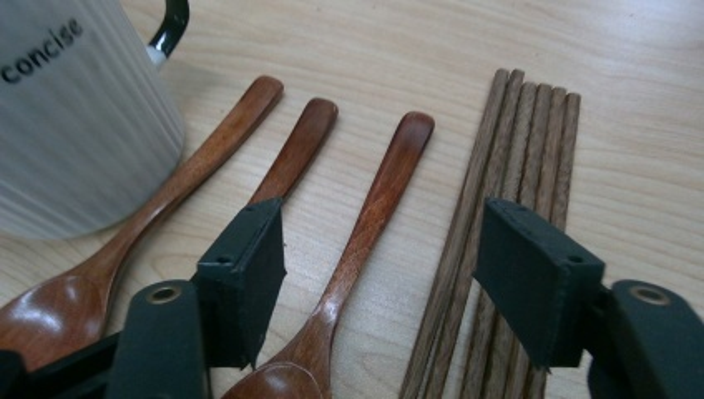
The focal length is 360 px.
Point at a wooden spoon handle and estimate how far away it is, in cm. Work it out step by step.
Pixel: (319, 117)
Endpoints: (282, 148), (308, 163)
Size in pixels = sqrt((308 - 282)**2 + (163 - 148)**2) = 30 px
True size ~ 1.4 cm
Distance from the camera = focal length * true size / size in pixels = 360 * 1.4 / 30 = 16.8 cm
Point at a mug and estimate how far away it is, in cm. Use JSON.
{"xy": [92, 122], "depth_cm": 11.2}
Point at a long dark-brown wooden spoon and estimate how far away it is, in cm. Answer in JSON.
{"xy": [294, 374], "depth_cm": 11.3}
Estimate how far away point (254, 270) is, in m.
0.075
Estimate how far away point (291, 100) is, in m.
0.184
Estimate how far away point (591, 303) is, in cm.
6.6
